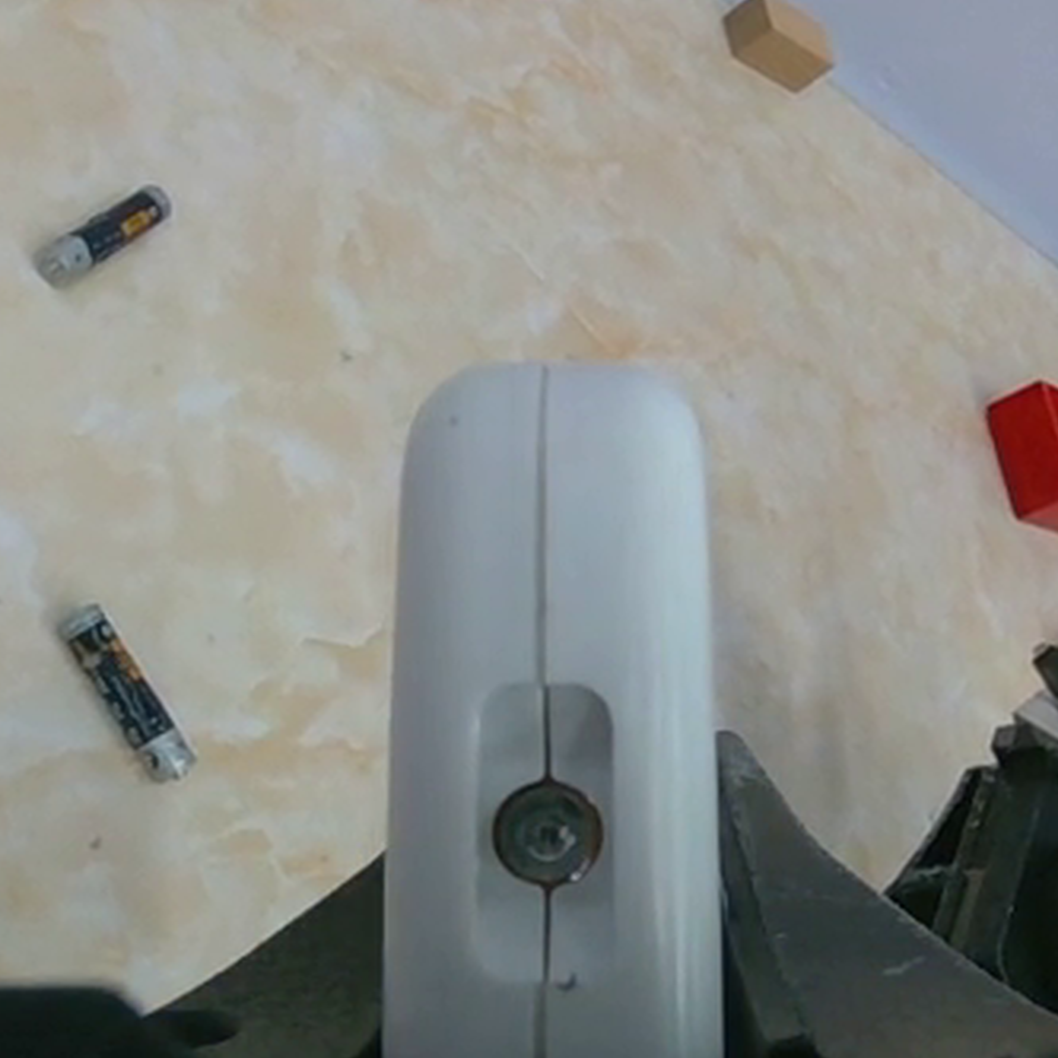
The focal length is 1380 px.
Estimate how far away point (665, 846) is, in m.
0.075
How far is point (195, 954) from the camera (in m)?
0.301
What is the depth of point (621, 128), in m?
0.555
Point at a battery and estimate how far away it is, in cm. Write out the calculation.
Position in the image: (103, 652)
Endpoints: (77, 614), (179, 775)
Size in the image = √((179 - 77)² + (775 - 614)²) = 191 px
True size ≈ 4.2 cm
Depth = focal length × true size / size in the image = 1380 × 4.2 / 191 = 30.3 cm
